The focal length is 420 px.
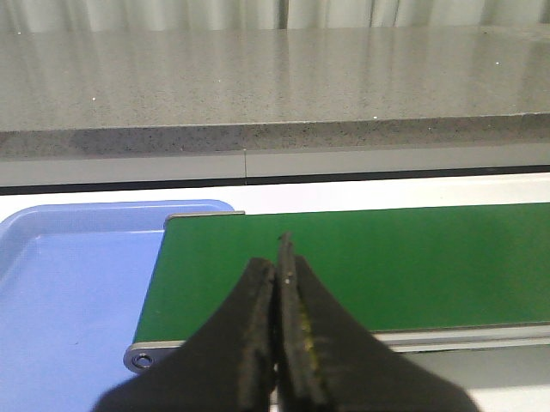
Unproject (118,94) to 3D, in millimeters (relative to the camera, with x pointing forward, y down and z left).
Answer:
(622, -137, 230)

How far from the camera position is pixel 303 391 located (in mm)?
57

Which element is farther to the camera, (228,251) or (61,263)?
(61,263)

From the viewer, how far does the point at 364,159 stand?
0.579 metres

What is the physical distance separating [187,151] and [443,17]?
890 millimetres

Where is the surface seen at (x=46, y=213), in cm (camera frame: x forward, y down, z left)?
(47.4, 2.7, 25.4)

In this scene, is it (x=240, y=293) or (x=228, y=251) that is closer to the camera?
(x=240, y=293)

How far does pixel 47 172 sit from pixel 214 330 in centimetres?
55.8

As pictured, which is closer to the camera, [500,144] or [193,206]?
[193,206]

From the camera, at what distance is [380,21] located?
3.583ft

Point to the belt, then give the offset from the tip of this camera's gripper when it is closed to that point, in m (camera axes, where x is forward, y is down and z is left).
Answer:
[361,266], offset (0.233, 0.031, -0.071)

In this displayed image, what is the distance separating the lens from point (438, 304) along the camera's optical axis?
0.314 meters

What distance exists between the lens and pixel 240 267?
34.9 centimetres

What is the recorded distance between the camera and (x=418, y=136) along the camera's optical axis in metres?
0.557

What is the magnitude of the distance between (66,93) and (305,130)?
35.7 centimetres

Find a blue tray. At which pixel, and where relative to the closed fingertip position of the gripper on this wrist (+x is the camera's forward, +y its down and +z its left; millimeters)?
(70,301), offset (282, 72, 191)

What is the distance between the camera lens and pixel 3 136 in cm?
51.9

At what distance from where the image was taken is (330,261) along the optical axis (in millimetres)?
354

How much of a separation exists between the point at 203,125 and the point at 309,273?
0.454 meters
